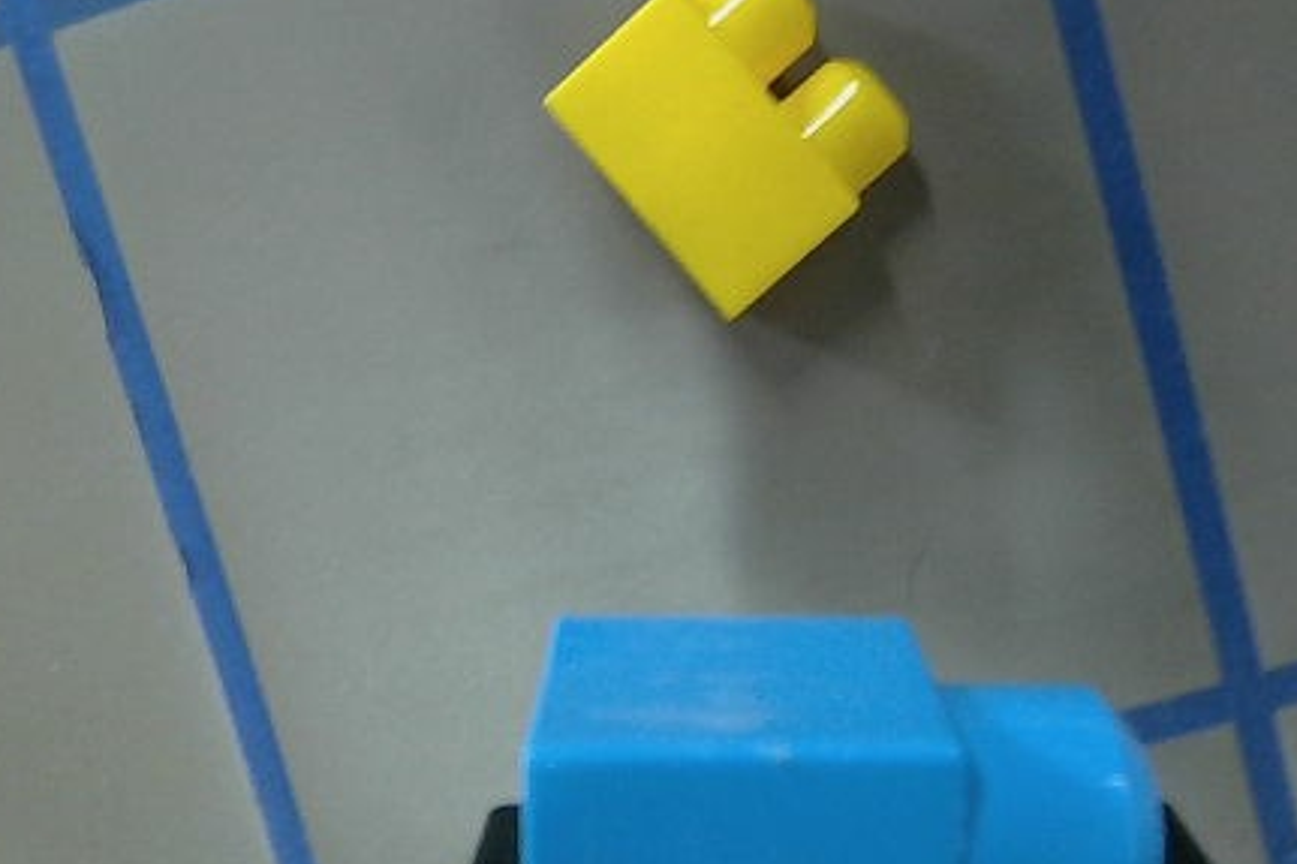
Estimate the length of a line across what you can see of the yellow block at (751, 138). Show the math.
Real size ≈ 6.2 cm
Edge pixels: (642, 9), (830, 232)
Size in the image = √((830 − 642)² + (232 − 9)²) = 292 px
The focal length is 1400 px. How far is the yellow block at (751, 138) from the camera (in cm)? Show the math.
Depth = focal length × real size ÷ size in the image = 1400 × 6.2 ÷ 292 = 29.7 cm
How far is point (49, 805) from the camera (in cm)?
36.0
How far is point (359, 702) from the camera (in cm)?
35.2
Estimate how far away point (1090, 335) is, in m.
0.330
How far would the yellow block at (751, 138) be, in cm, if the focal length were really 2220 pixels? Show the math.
Depth = focal length × real size ÷ size in the image = 2220 × 6.2 ÷ 292 = 47.1 cm
